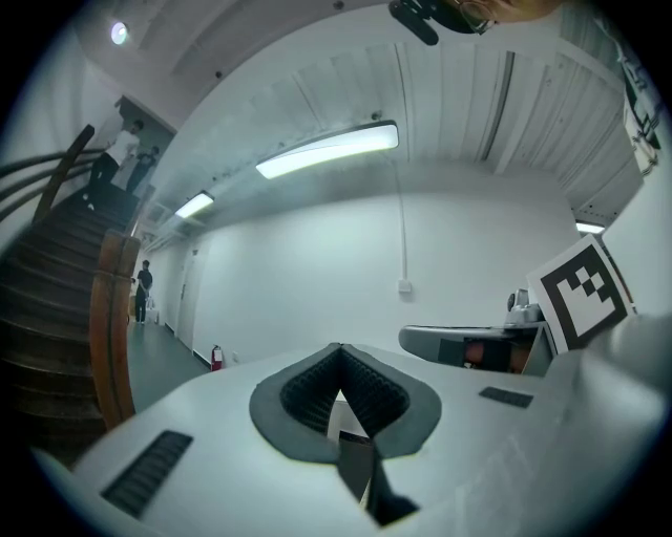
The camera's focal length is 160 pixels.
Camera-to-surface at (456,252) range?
about 105cm
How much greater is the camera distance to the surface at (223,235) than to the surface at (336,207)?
about 65cm
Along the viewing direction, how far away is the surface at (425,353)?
about 12cm
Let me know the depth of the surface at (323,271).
about 139cm
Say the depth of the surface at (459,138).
about 97cm
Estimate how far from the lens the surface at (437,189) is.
about 121cm
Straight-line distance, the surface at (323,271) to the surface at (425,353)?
about 129cm
